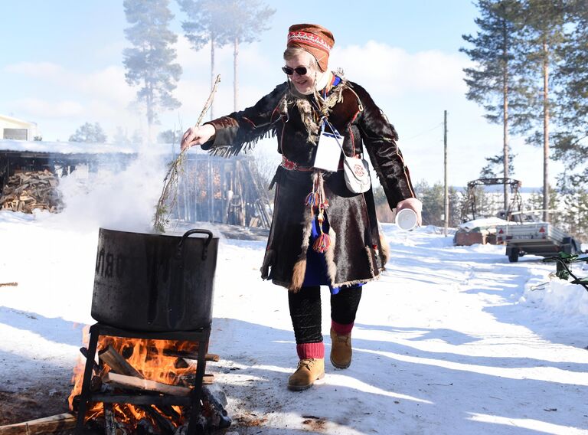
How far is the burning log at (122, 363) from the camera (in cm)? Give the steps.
Edges: (108, 345), (143, 378)
Physical span ≈ 25.0 cm
Span in the image = √((143 - 108)² + (378 - 345)²) = 48 px
Focal length ≈ 490 px
Depth = focal length · physical span / span in the image = 490 · 25.0 / 48 = 255.2 cm
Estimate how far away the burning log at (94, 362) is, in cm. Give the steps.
Edges: (81, 347), (101, 370)
Physical span ≈ 16.6 cm
Span in the image = √((101 - 81)² + (370 - 347)²) = 30 px
Depth = focal length · physical span / span in the image = 490 · 16.6 / 30 = 271.1 cm
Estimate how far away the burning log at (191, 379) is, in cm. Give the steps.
Edges: (179, 381), (214, 377)
Physical span ≈ 20.9 cm
Span in the image = √((214 - 179)² + (381 - 377)²) = 35 px
Depth = focal length · physical span / span in the image = 490 · 20.9 / 35 = 292.6 cm
